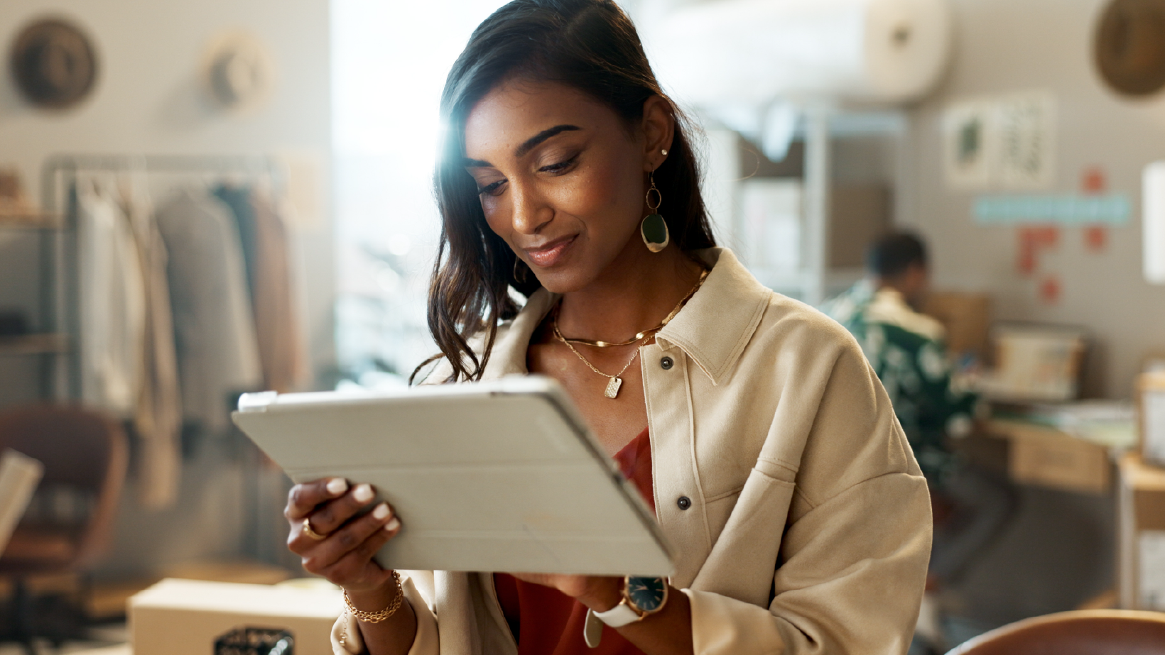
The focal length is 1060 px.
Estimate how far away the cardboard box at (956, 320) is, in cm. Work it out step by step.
Endpoints: (921, 309), (990, 309)
Real size: about 30.8 cm
Size in pixels = 990 - 921 = 69 px
Depth = focal length * real size / size in pixels = 1060 * 30.8 / 69 = 473.2 cm
